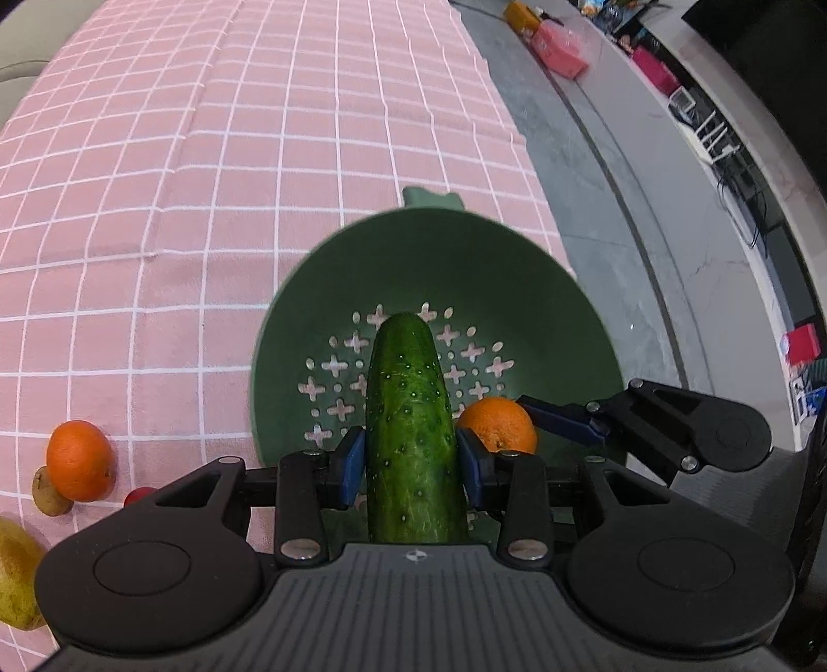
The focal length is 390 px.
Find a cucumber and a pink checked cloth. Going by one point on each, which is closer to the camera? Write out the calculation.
Cucumber: at (414, 486), depth: about 11.9 cm
Pink checked cloth: at (187, 148), depth: about 23.3 cm
Depths: 11.9 < 23.3
Closer to the camera: cucumber
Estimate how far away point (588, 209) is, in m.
1.077
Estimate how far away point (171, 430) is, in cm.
18.0
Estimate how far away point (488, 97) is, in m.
0.392
